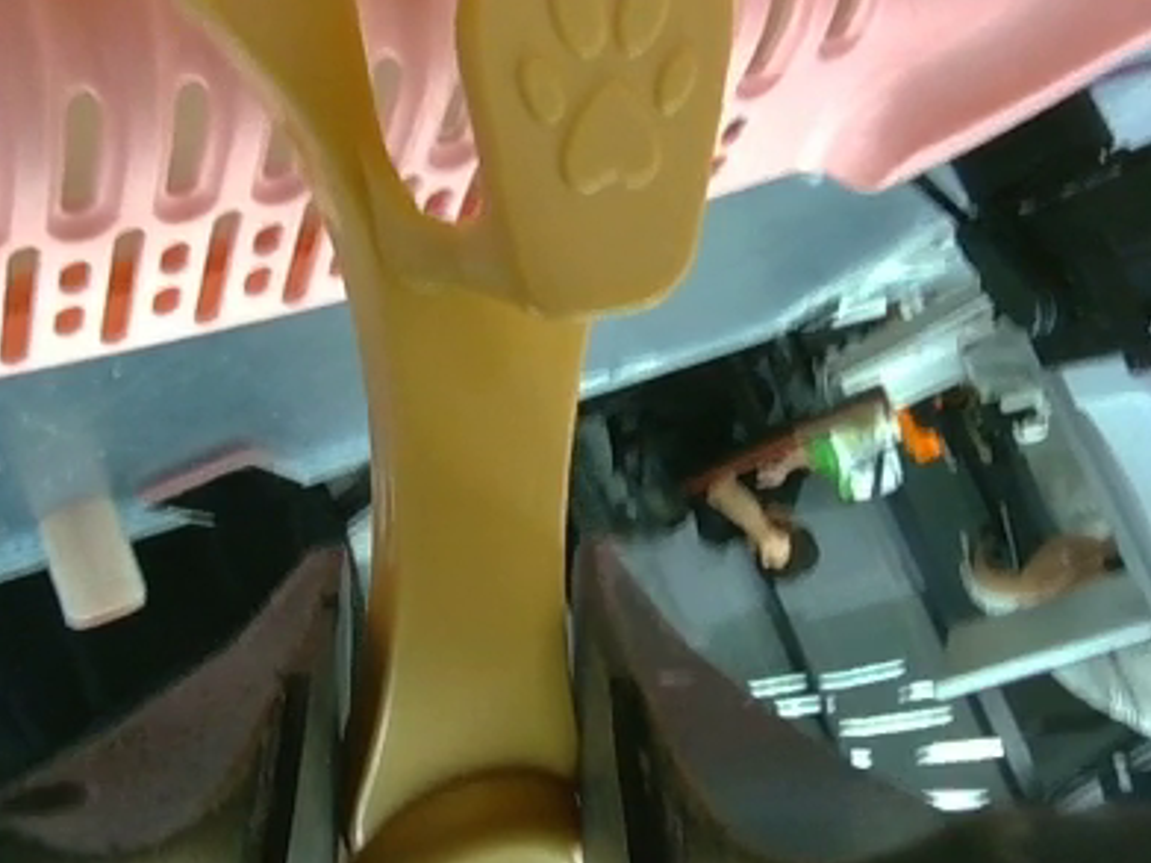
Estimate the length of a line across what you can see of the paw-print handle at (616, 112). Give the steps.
Physical span ≈ 2.0 cm
Edges: (460, 69), (713, 139)
Span in pixels = √((713 − 460)² + (139 − 69)²) = 263 px
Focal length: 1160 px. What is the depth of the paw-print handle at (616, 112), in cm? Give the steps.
Depth = focal length × physical span / span in pixels = 1160 × 2.0 / 263 = 8.8 cm
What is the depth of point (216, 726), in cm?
8.5
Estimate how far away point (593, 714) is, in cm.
9.8
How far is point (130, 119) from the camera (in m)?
0.121
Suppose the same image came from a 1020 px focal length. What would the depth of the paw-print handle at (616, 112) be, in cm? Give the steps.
Depth = focal length × physical span / span in pixels = 1020 × 2.0 / 263 = 7.8 cm
